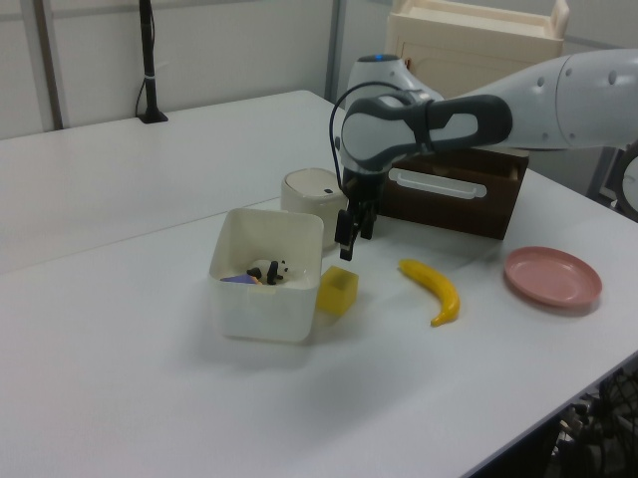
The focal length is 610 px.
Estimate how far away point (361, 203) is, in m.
1.037
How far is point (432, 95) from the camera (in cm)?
89.8
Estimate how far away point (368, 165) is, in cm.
87.0
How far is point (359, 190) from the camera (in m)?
1.018
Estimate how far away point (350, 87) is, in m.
0.950
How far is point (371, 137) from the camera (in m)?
0.830
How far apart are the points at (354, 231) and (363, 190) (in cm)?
7.6
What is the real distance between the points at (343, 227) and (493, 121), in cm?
36.2
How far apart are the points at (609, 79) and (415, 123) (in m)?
0.232
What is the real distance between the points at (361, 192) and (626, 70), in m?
0.465
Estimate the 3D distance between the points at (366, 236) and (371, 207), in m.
0.091
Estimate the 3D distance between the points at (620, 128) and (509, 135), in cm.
12.1
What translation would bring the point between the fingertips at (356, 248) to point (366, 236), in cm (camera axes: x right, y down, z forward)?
2.1, -2.2, 3.2
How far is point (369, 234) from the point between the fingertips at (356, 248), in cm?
4.5
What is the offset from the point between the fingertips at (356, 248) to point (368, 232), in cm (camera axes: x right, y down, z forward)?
2.4, -3.0, 2.6
